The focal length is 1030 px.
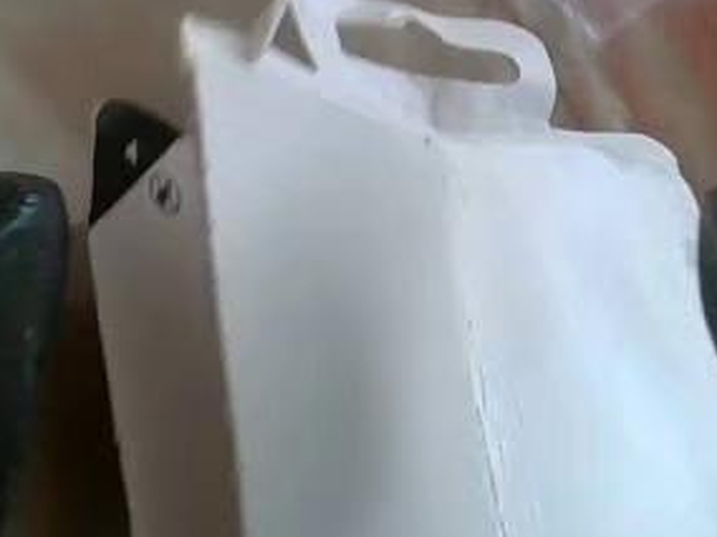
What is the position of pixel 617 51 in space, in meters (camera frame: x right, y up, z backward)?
(0.060, 0.051, -0.237)

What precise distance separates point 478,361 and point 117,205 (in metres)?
0.045

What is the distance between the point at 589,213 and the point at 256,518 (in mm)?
79

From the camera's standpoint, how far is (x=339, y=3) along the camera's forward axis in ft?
0.424

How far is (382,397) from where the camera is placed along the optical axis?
106 millimetres

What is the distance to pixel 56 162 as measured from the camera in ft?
0.404

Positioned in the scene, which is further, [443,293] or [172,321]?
[443,293]

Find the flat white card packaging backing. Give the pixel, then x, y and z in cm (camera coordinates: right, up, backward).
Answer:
[427,394], at (0.7, -1.3, -11.2)

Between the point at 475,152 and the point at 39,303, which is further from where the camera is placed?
the point at 475,152

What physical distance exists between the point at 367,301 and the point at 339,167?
0.051ft

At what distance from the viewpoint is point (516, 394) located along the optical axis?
0.124 meters

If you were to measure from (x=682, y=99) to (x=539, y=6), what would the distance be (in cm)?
4.6

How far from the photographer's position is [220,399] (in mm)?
91

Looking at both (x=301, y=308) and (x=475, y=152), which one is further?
(x=475, y=152)

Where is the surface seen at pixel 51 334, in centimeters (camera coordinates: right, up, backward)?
(-2.9, -0.6, -9.7)

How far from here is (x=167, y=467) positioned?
3.72 inches

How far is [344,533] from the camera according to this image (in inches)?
3.75

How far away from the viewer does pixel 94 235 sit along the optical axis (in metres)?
0.109
